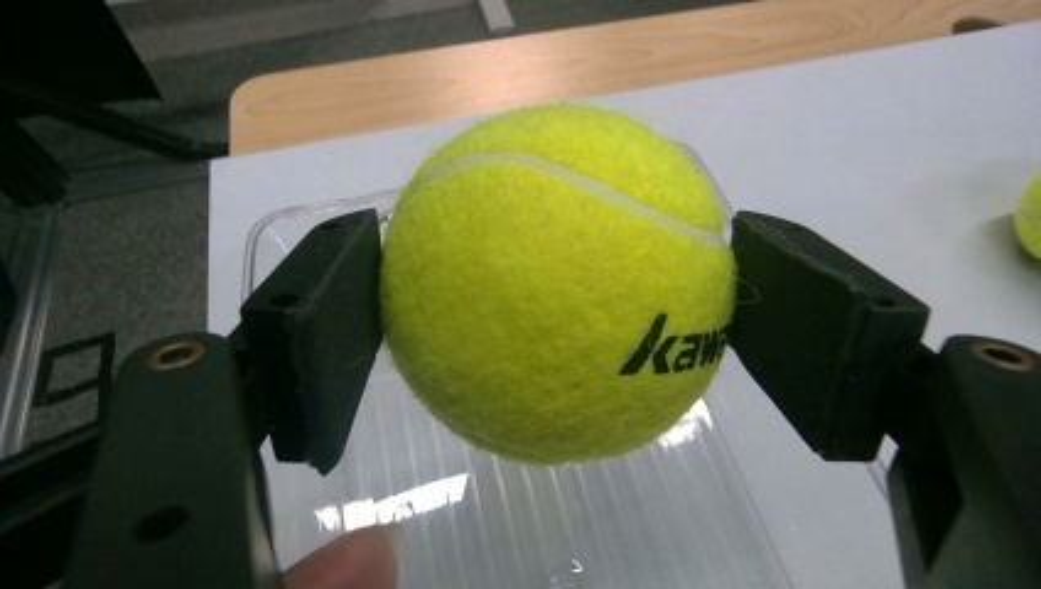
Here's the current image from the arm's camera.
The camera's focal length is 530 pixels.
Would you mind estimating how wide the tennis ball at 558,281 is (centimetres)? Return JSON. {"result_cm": 5.4}
